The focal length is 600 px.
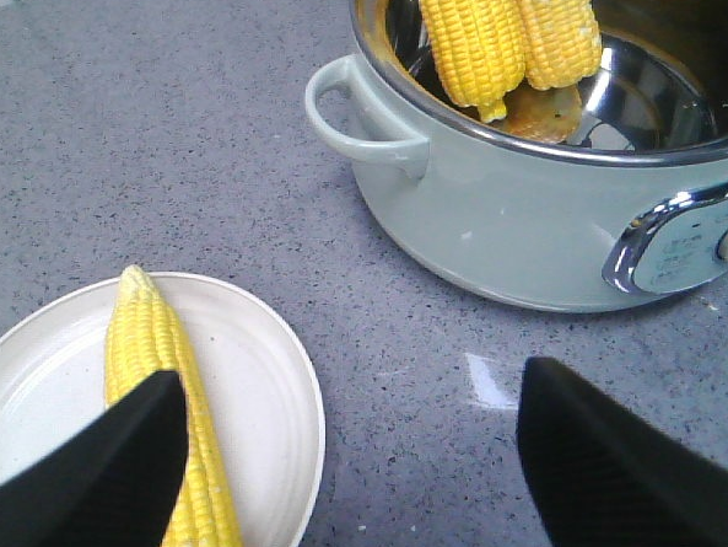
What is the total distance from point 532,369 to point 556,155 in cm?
15.1

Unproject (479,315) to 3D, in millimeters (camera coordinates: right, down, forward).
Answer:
(67, 24, 360)

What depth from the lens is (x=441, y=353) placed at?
347 mm

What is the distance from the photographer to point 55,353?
0.34 metres

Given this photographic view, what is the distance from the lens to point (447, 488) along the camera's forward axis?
308 millimetres

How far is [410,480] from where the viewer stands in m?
0.31

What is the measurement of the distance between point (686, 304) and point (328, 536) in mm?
237

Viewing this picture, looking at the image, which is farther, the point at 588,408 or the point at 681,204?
the point at 681,204

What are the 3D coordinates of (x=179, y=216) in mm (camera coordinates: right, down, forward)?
(-125, -38, 410)

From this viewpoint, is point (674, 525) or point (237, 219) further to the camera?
point (237, 219)

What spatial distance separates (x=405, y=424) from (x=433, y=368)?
0.04 m

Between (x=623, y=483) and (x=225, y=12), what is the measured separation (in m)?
0.55

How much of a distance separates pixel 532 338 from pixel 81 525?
0.994ft

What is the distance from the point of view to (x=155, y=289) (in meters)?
0.34

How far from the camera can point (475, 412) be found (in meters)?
0.33

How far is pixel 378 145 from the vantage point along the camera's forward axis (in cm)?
27.0

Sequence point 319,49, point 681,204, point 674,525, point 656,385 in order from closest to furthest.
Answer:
point 674,525, point 681,204, point 656,385, point 319,49

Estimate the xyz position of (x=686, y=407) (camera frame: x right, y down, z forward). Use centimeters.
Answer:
(16.7, 6.9, 32.6)

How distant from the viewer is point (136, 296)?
0.33 m

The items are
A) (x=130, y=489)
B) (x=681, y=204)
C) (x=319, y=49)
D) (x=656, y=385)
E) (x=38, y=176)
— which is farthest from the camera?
(x=319, y=49)

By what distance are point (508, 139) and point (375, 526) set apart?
0.19m

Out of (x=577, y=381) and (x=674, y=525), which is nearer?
(x=674, y=525)

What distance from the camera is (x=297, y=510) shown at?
28.5 cm
